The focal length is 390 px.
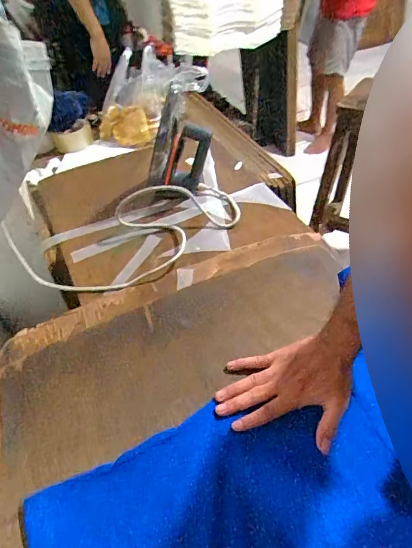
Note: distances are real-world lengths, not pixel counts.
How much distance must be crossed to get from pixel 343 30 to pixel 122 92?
145.8 cm

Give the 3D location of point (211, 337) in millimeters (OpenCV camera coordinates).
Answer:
(8, 100, 621)

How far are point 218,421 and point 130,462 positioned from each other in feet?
0.394

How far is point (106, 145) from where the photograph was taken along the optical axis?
1009mm

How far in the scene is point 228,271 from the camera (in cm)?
69.7

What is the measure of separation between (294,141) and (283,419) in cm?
248.0

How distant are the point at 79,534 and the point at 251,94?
234.7 centimetres

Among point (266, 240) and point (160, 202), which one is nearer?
point (266, 240)

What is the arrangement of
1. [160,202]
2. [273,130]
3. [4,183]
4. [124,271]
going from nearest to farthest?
[4,183] → [124,271] → [160,202] → [273,130]

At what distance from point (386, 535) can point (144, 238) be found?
0.593 metres

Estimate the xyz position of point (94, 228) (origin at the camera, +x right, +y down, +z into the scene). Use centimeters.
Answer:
(-22.9, -9.4, 80.8)

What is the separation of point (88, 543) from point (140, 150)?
85.8 cm

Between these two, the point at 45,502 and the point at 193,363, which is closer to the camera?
the point at 45,502

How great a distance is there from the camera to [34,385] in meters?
0.582

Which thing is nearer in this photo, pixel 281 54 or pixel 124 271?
pixel 124 271

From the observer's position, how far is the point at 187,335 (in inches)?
24.65

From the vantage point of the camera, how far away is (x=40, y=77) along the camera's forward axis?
416 millimetres

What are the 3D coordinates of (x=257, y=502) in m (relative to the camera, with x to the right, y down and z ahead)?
(0.061, 0.273, 0.467)

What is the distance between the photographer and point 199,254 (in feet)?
2.421

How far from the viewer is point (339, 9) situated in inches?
71.02

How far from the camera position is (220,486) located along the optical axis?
477 mm

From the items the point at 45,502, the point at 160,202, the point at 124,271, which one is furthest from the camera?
the point at 160,202

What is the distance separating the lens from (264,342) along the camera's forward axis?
24.01 inches
